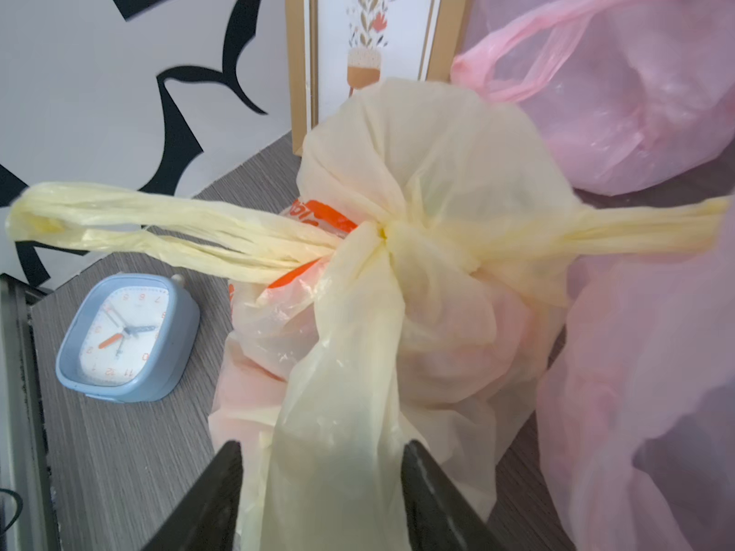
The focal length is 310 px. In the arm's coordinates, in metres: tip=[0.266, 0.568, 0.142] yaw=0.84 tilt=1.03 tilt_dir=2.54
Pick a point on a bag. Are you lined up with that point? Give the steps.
Bag: at (657, 98)
Spot straight below the gripper: (373, 467)
Error right in the picture ~ 0.170 m
Error up in the picture ~ 0.154 m
Picture right, in the arm's axes = (cos(yaw), sin(yaw)) = (cos(0.84), sin(0.84)) = (0.667, 0.745)
Picture up, in the arm's axes = (-sin(yaw), cos(yaw)) = (-0.745, 0.667)
Move = error right * picture right + error up * picture up = 0.170 * (0.667, 0.745) + 0.154 * (-0.745, 0.667) = (-0.001, 0.229) m
Target = tip + move = (0.266, 0.568) + (-0.001, 0.229) = (0.265, 0.797) m
Length of the move = sqrt((-0.001)**2 + 0.229**2) = 0.229 m
Lined up (within 0.02 m)? 0.229 >= 0.02, so no
